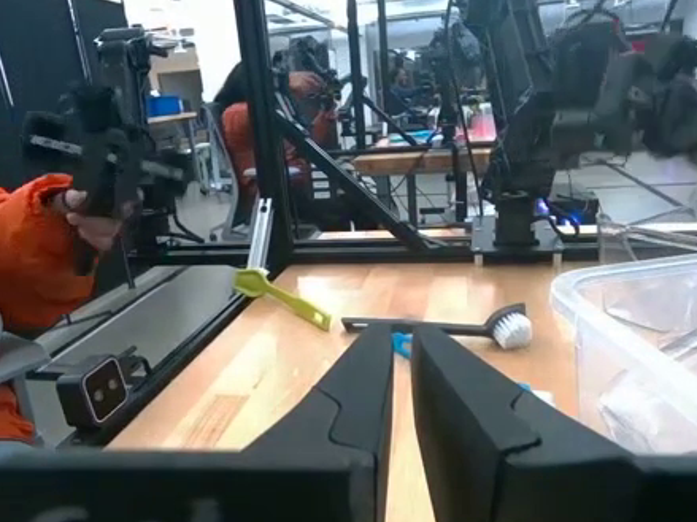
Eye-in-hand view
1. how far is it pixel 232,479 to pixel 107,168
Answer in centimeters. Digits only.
44.9
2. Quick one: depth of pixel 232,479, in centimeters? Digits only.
3.5
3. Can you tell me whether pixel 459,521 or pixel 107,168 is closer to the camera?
pixel 459,521
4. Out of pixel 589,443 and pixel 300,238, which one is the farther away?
pixel 300,238
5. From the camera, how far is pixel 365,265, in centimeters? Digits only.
84.1
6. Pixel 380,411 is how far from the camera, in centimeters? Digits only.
6.9
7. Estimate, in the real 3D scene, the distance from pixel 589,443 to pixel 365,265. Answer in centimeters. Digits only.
78.0
